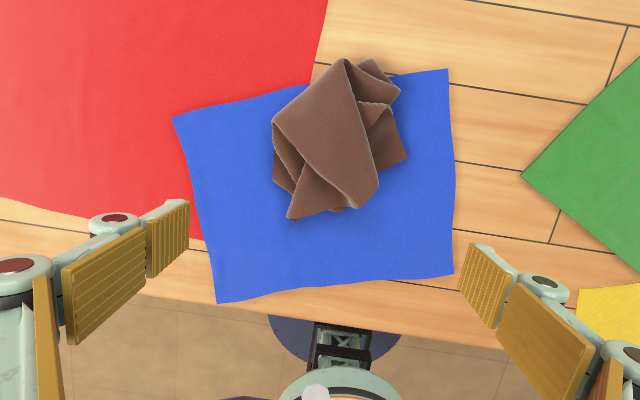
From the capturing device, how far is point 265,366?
58.03 inches

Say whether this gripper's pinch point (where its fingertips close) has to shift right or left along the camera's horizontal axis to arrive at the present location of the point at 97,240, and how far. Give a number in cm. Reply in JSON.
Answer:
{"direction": "left", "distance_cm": 10.0}

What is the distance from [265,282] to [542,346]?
423 mm

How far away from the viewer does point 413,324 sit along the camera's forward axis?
1.707 feet

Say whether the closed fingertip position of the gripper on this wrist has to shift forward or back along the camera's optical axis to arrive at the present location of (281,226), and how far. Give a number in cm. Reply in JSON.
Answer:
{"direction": "forward", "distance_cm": 27.5}

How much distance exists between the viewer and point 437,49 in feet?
1.36

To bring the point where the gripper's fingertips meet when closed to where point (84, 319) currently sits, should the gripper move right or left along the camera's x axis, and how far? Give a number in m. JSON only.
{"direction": "left", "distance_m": 0.093}

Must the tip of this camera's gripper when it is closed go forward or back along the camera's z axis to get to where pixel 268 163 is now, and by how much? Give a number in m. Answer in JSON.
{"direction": "forward", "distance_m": 0.252}

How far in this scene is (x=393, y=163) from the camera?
0.44 m

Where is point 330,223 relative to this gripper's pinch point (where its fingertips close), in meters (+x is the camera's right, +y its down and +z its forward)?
(0.012, 0.007, 0.273)

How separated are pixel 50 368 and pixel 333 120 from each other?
34.0 cm

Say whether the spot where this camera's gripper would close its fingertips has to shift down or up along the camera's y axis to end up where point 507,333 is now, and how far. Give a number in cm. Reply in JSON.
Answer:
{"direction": "down", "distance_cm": 3.5}

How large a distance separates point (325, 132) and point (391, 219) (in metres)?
0.18

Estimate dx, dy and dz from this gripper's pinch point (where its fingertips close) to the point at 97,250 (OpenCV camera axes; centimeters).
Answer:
(-9.2, -0.9, -7.8)

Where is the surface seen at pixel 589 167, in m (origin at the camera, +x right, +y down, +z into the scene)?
(0.376, -0.045, 0.440)

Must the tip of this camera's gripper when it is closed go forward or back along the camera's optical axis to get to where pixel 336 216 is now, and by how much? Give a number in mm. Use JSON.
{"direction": "forward", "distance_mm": 270}

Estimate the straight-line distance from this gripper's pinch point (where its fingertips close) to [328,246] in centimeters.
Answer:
28.6

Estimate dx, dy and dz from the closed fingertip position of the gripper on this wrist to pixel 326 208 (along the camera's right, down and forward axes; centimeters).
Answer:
(0.5, -1.7, 23.7)

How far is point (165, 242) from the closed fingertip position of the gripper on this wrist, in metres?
0.09

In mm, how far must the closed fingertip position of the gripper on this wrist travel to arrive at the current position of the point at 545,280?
118
